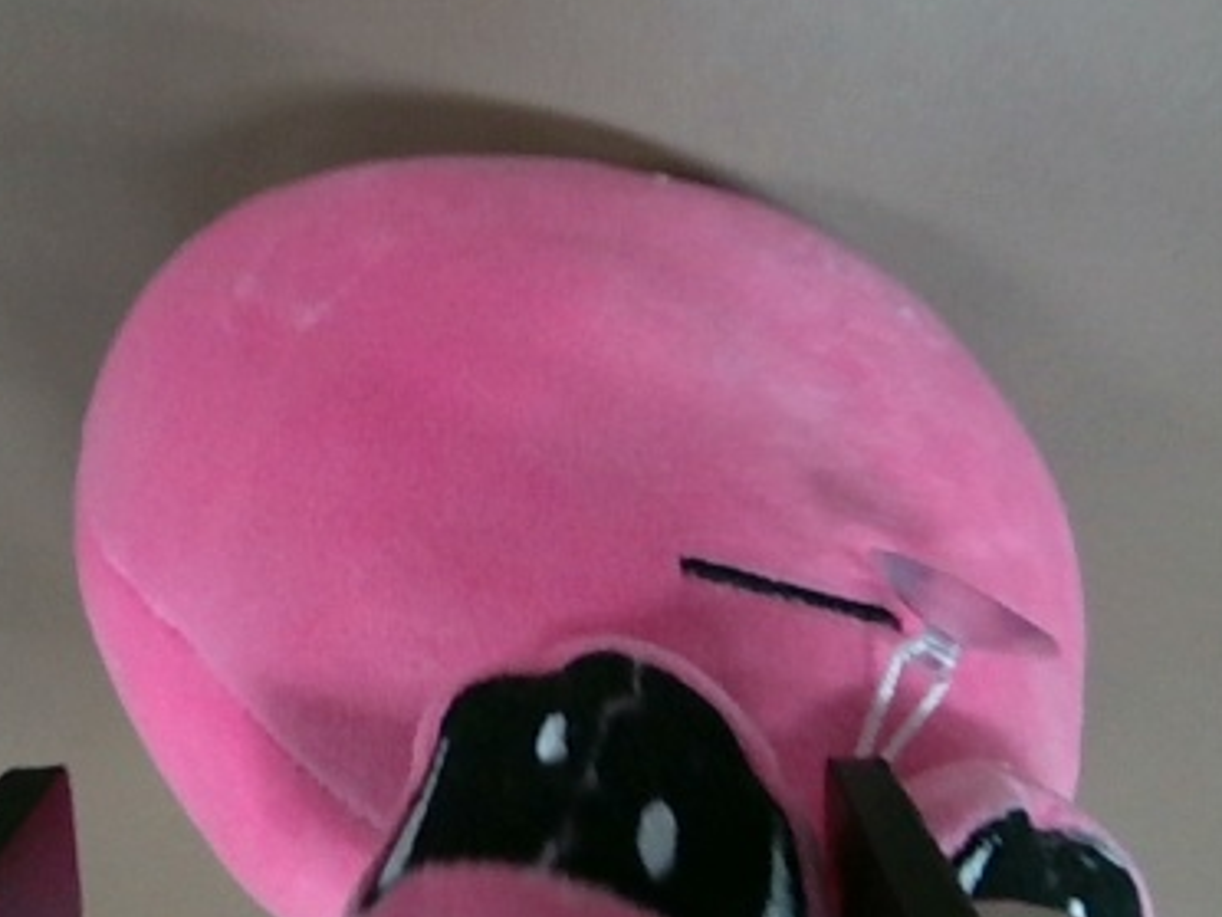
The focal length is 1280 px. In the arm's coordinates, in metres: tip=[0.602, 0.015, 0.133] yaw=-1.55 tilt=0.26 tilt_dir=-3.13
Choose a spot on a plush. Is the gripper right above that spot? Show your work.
Plush: pixel (540, 504)
Going straight down, the gripper lands at: (453, 783)
Error right in the picture ~ 0.011 m
Error up in the picture ~ 0.024 m
Picture right, in the arm's axes = (cos(yaw), sin(yaw)) = (cos(-1.55), sin(-1.55)) = (0.021, -1.000)
Picture up, in the arm's axes = (-sin(yaw), cos(yaw)) = (1.000, 0.021)
Move = error right * picture right + error up * picture up = 0.011 * (0.021, -1.000) + 0.024 * (1.000, 0.021) = (0.024, -0.010) m
Goal = tip + move = (0.602, 0.015) + (0.024, -0.010) = (0.626, 0.005) m
Length of the move = sqrt(0.024**2 + (-0.010)**2) = 0.026 m
Lined up (within 0.02 m)? 0.026 >= 0.02, so no
